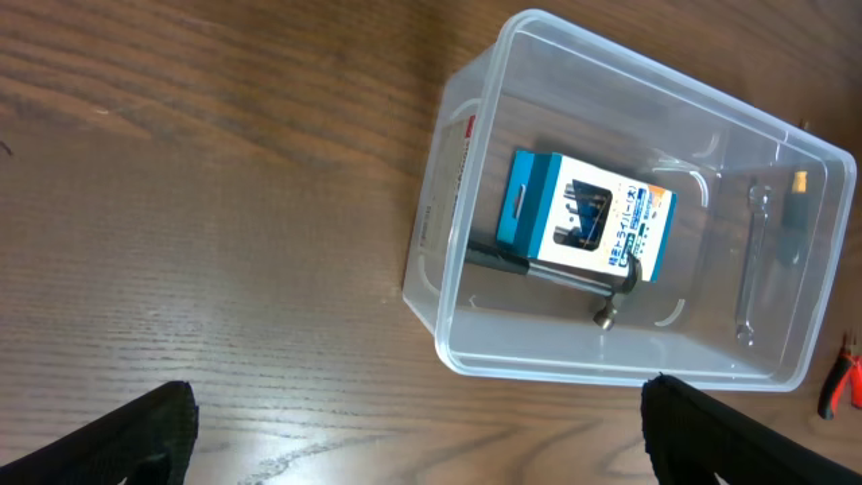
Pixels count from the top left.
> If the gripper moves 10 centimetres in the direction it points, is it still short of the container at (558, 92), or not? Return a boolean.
True
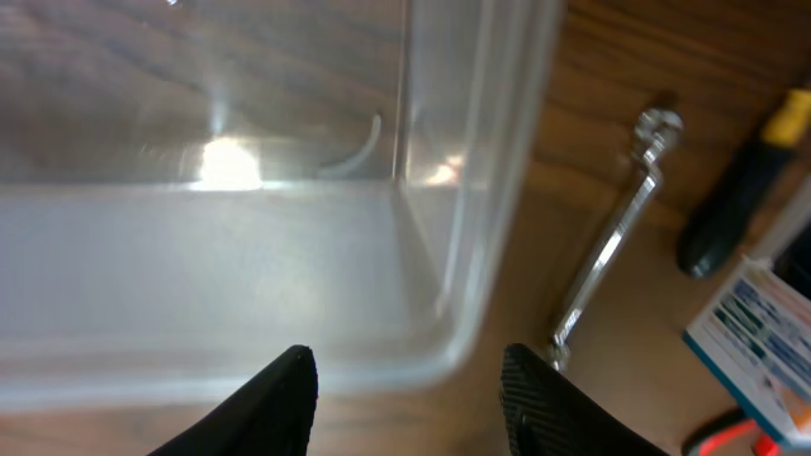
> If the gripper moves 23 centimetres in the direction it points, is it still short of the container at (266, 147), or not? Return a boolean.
False
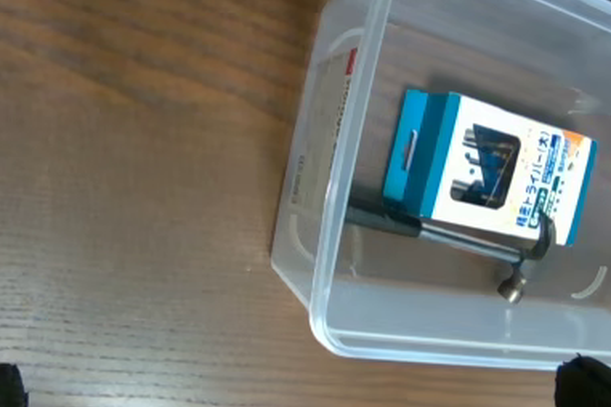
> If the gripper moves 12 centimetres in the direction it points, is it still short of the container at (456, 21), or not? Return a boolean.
True
